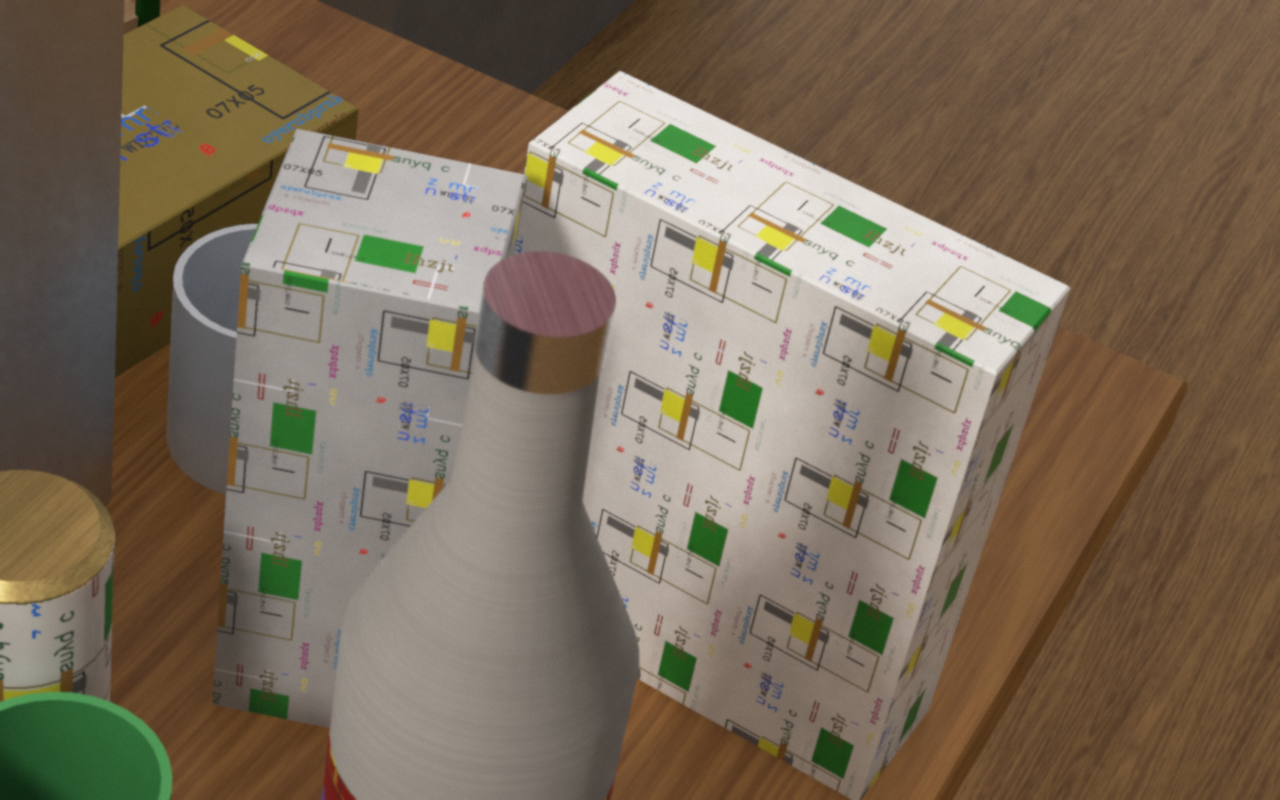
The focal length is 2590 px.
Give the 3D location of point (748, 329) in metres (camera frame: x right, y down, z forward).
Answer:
(0.033, -0.022, 0.794)

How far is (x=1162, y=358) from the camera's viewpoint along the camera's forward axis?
2.573m

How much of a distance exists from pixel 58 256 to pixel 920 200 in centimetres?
197.5

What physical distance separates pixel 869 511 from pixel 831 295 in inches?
3.02

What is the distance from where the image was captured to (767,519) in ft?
2.730

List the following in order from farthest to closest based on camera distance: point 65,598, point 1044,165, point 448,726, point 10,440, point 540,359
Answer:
point 1044,165, point 10,440, point 65,598, point 448,726, point 540,359

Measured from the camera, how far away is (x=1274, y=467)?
2.472m

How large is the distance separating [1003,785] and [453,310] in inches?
57.26

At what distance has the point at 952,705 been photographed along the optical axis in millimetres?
921

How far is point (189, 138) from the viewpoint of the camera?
995mm

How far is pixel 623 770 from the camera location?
87.5 centimetres

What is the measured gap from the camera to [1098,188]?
9.114ft

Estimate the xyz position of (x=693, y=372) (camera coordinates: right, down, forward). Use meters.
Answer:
(0.017, -0.009, 0.816)

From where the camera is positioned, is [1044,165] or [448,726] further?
[1044,165]

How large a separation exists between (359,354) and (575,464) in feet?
0.577

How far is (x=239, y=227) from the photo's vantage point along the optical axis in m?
0.941

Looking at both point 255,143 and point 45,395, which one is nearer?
point 45,395
